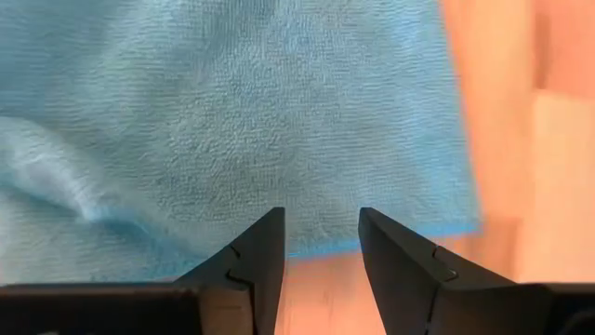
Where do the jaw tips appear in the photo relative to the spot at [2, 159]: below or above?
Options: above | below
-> below
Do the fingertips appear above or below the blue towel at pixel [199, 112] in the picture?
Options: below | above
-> below
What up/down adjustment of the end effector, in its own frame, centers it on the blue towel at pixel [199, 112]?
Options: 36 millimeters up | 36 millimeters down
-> 36 millimeters up
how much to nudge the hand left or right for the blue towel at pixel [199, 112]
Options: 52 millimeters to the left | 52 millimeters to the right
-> 52 millimeters to the left
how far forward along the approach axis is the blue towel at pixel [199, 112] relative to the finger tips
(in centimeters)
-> 2.8 centimeters.
